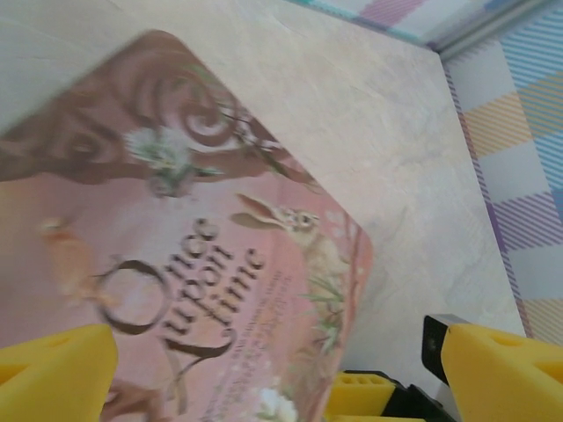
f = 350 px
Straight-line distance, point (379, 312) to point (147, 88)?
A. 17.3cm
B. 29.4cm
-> B
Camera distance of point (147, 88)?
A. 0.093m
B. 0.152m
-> B
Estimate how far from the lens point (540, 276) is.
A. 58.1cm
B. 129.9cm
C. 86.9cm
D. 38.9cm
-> A
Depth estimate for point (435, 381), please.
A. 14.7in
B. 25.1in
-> A
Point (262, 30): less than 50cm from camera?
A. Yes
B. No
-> A
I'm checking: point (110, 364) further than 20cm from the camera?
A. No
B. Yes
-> A
